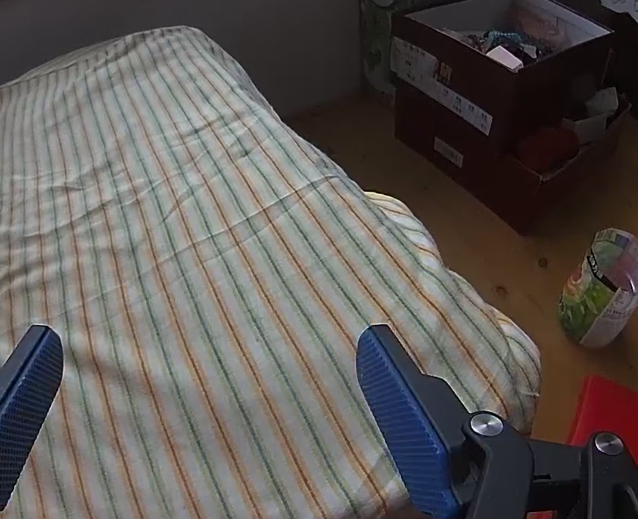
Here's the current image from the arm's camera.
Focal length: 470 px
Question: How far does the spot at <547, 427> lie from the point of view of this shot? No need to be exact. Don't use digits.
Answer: Thirty-nine centimetres.

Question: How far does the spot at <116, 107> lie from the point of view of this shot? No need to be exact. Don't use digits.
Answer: Twenty-eight centimetres.

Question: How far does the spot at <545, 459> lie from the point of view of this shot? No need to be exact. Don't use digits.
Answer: Eight centimetres.

